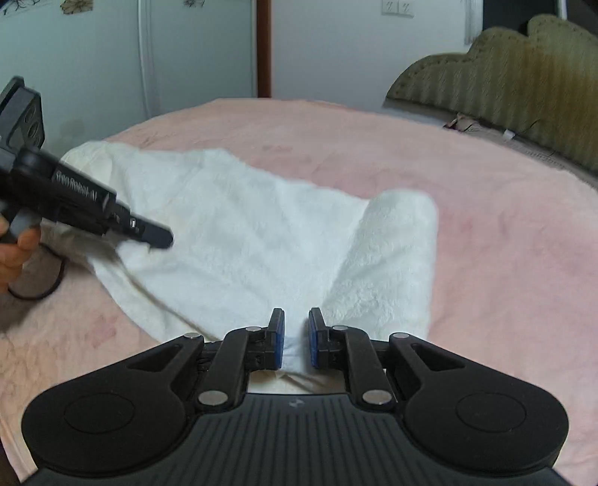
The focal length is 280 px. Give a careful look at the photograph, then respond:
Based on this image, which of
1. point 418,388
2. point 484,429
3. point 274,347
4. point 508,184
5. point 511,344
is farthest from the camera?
point 508,184

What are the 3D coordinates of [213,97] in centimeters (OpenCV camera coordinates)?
(-42.9, -79.6, 124.4)

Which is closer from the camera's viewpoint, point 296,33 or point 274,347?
point 274,347

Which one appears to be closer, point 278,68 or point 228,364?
point 228,364

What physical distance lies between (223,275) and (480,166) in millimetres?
487

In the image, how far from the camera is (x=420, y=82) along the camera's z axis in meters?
1.107

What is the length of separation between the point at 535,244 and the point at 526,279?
87 mm

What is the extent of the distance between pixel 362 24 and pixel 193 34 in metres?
0.865

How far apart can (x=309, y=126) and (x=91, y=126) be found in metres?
0.842

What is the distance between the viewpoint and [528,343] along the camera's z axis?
15.0 centimetres

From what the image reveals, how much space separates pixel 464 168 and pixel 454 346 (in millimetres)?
371

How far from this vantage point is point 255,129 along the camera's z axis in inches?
20.26

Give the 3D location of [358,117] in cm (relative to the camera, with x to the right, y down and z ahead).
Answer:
(15.0, -32.5, 61.1)

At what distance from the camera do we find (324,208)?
0.731 feet

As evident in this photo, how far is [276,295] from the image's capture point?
6.73 inches

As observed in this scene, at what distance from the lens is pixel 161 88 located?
0.963 meters

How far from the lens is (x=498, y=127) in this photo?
0.988m

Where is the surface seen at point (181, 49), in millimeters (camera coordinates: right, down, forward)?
(-526, -924, 955)

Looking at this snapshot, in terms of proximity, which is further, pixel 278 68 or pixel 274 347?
pixel 278 68

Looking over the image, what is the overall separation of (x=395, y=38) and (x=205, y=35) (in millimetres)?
957

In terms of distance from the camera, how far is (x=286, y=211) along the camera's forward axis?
0.729 ft

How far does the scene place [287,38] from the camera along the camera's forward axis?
1298 millimetres

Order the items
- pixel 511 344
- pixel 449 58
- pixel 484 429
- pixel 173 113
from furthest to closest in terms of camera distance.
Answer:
pixel 449 58 → pixel 173 113 → pixel 511 344 → pixel 484 429
